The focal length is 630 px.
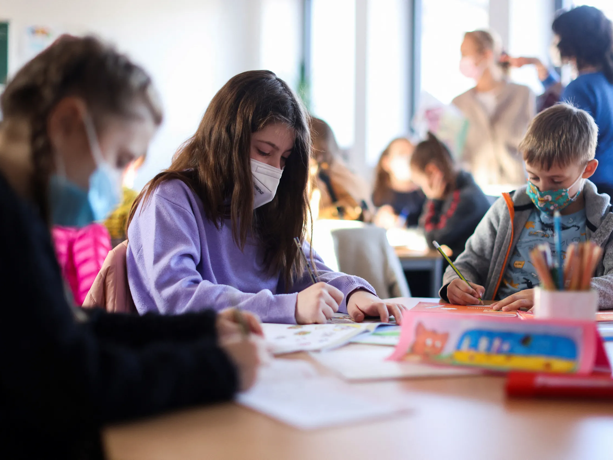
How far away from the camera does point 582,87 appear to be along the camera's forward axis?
7.74 ft

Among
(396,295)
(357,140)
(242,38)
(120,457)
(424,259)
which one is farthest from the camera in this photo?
(242,38)

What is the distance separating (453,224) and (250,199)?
6.48 ft

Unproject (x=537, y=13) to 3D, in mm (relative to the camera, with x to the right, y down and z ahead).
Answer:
(1470, -1380, 4022)

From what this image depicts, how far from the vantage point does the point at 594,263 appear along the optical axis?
81 centimetres

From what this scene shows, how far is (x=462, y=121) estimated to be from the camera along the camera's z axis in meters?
3.57

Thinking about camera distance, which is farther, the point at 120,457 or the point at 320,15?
the point at 320,15

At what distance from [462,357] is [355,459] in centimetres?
33

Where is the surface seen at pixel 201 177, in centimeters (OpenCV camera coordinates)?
(-23, -12, 139)

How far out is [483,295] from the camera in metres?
1.63

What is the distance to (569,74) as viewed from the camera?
349 cm

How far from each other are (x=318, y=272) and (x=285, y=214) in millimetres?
160

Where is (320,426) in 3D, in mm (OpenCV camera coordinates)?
(13, 175, 564)

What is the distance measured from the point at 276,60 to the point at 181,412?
653 centimetres

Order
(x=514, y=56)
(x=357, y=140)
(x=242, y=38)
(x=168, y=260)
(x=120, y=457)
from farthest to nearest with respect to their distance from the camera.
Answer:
(x=242, y=38) > (x=357, y=140) > (x=514, y=56) > (x=168, y=260) > (x=120, y=457)

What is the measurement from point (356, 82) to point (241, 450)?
5408 mm

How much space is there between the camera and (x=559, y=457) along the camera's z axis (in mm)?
508

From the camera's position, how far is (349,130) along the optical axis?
19.5ft

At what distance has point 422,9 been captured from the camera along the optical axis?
211 inches

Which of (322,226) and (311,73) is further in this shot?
(311,73)

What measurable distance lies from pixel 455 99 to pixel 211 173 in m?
2.59

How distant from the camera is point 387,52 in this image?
557 cm
